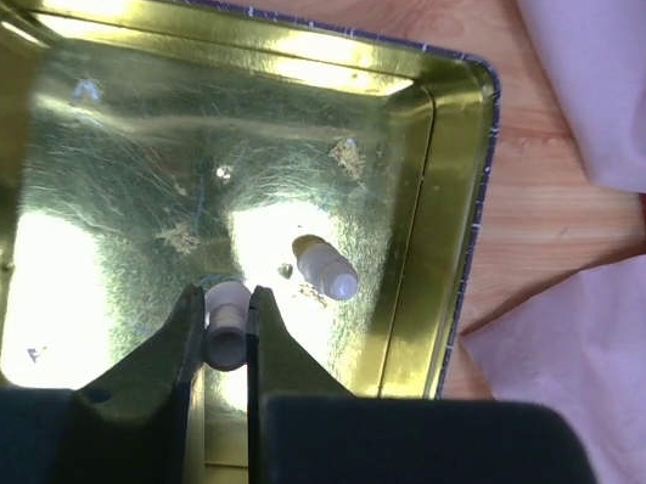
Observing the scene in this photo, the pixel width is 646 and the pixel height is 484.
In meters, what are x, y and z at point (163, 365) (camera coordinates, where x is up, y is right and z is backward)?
(-0.021, -0.027, -0.085)

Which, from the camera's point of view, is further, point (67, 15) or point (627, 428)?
point (627, 428)

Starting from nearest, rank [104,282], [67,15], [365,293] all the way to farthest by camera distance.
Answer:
1. [67,15]
2. [104,282]
3. [365,293]

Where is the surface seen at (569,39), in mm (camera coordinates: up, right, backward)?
(74, 90, -202)

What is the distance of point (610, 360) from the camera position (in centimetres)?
23.8

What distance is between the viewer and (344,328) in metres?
0.220

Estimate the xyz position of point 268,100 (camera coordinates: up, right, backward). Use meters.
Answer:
(0.055, -0.021, -0.199)

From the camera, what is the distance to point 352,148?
0.210 meters

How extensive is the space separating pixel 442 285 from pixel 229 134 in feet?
0.313

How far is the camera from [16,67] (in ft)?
0.573

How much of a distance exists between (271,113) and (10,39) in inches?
3.86

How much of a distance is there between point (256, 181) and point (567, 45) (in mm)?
126

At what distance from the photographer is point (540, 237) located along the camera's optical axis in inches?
9.33

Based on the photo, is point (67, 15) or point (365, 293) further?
point (365, 293)

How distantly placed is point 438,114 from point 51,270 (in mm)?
160

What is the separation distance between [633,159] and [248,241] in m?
0.150

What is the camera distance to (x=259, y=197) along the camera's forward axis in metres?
0.204

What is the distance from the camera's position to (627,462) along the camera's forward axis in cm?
23.9

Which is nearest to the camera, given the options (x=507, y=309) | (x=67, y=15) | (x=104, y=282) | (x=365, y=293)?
(x=67, y=15)

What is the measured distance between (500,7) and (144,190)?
159 mm

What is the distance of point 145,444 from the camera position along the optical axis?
0.150 feet

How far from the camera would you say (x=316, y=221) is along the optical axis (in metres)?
0.211

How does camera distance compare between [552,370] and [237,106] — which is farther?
[552,370]
